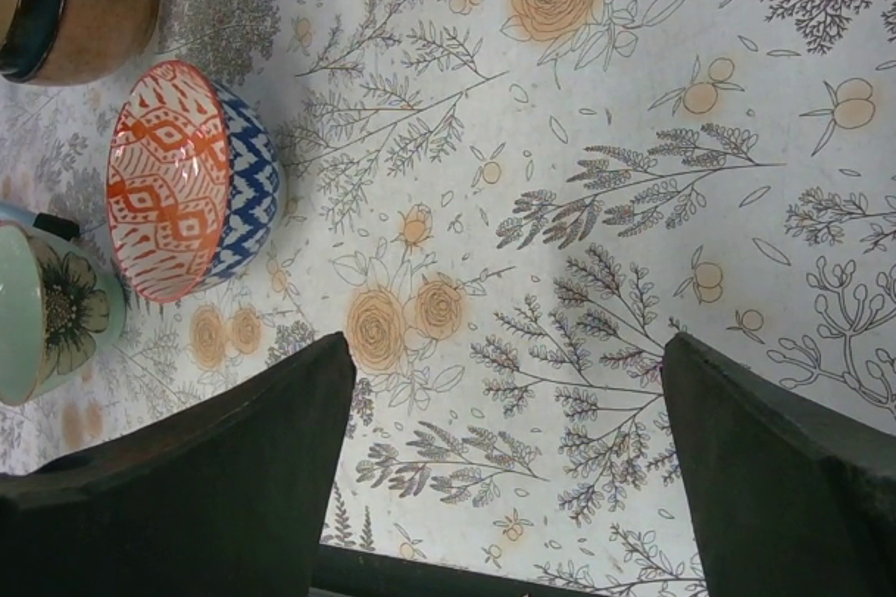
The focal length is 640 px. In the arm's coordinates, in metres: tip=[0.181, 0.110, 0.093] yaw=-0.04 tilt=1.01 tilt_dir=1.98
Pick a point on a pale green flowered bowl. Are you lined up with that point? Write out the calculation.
Pale green flowered bowl: pixel (50, 306)
Where the gripper would land if lowered straight down: (657, 317)
Gap right in the image ≈ -0.357 m
Gap up in the image ≈ -0.003 m
Image right, in the arm's axes = (cos(yaw), sin(yaw)) = (cos(-0.04), sin(-0.04)) = (0.999, -0.040)
Image up, in the arm's axes = (-sin(yaw), cos(yaw)) = (0.040, 0.999)
Move = gap right * image right + gap up * image up = -0.357 * (0.999, -0.040) + (-0.003) * (0.040, 0.999) = (-0.357, 0.011) m
Target = tip + move = (0.181, 0.110) + (-0.357, 0.011) = (-0.176, 0.121) m
Length of the move = sqrt((-0.357)^2 + 0.011^2) = 0.357 m
Lined up (within 0.02 m)? 0.357 >= 0.02, so no
